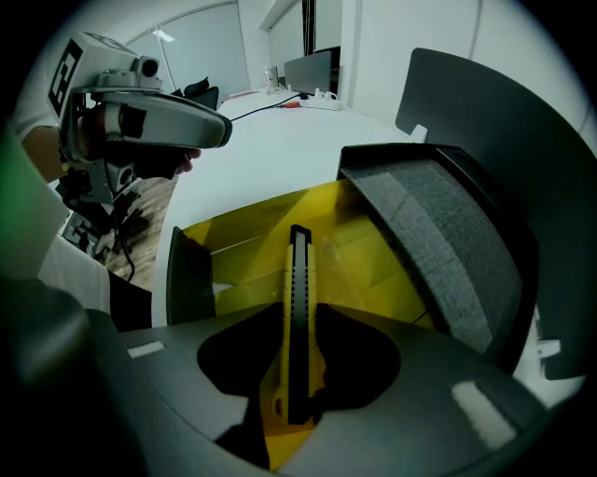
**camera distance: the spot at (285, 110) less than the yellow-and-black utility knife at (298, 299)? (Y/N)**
N

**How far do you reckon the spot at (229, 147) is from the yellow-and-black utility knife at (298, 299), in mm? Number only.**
355

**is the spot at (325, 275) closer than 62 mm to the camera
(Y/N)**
N

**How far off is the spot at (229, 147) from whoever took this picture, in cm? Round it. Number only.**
28

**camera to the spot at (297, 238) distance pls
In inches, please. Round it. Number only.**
5

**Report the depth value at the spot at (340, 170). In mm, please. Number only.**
116

